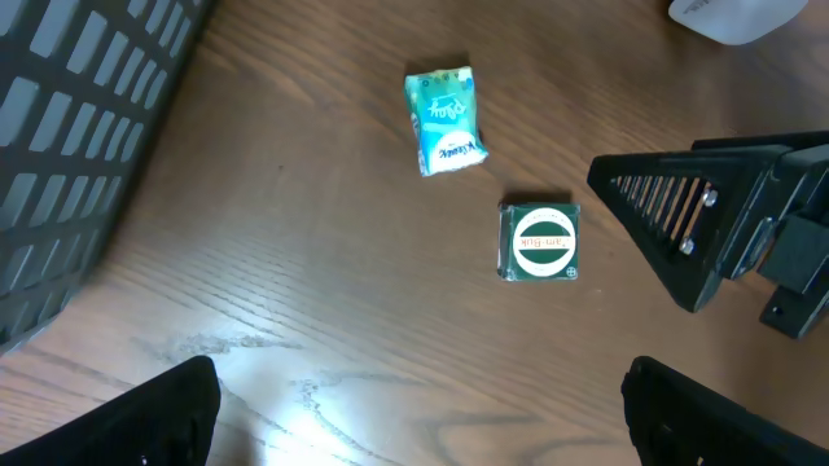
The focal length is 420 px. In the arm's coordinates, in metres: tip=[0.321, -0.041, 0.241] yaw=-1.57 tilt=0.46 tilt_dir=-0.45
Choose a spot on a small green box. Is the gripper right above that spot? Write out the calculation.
Small green box: pixel (539, 225)
Spot straight below the gripper: (350, 261)
Offset right in the image: about 0.150 m
Offset up in the image: about 0.031 m
Image right, in the arm's axes = (cos(yaw), sin(yaw)) = (cos(-1.57), sin(-1.57)) = (0.001, -1.000)
Image up, in the arm's axes = (-sin(yaw), cos(yaw)) = (1.000, 0.001)
Move = offset right * image right + offset up * image up = 0.150 * (0.001, -1.000) + 0.031 * (1.000, 0.001) = (0.031, -0.150) m
Goal = tip + move = (0.321, -0.041) + (0.031, -0.150) = (0.352, -0.191) m
Distance to move = sqrt(0.031^2 + (-0.150)^2) = 0.153 m
Lined up (within 0.02 m)? 0.153 >= 0.02, so no
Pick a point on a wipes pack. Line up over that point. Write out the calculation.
Wipes pack: pixel (438, 91)
Spot straight below the gripper: (350, 261)
Offset right in the image: about 0.062 m
Offset up in the image: about 0.131 m
Image right, in the arm's axes = (cos(yaw), sin(yaw)) = (cos(-1.57), sin(-1.57)) = (0.001, -1.000)
Image up, in the arm's axes = (-sin(yaw), cos(yaw)) = (1.000, 0.001)
Move = offset right * image right + offset up * image up = 0.062 * (0.001, -1.000) + 0.131 * (1.000, 0.001) = (0.131, -0.062) m
Goal = tip + move = (0.321, -0.041) + (0.131, -0.062) = (0.452, -0.103) m
Distance to move = sqrt(0.131^2 + (-0.062)^2) = 0.145 m
Lined up to begin with (within 0.02 m)? 0.145 >= 0.02, so no
